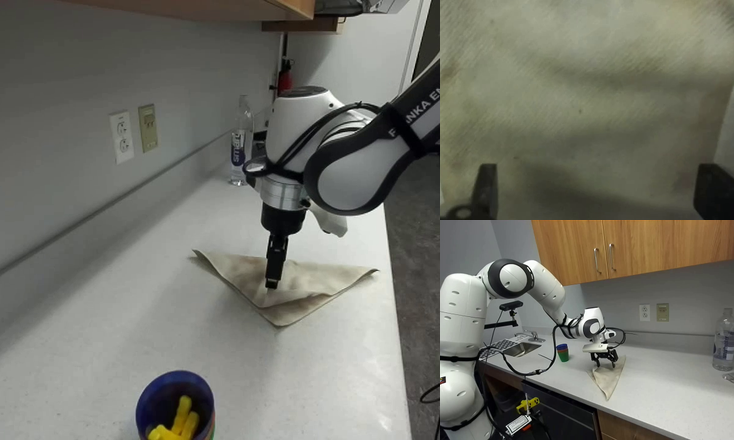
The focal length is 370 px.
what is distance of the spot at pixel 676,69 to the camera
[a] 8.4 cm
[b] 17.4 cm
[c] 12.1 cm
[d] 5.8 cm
b
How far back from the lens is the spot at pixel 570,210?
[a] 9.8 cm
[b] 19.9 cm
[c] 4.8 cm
b
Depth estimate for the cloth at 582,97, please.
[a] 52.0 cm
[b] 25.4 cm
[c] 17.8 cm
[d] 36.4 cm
c
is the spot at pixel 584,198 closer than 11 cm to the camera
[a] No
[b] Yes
a
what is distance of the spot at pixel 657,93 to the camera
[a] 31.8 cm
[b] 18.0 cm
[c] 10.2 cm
b
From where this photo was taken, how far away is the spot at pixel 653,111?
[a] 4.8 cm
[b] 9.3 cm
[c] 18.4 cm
c
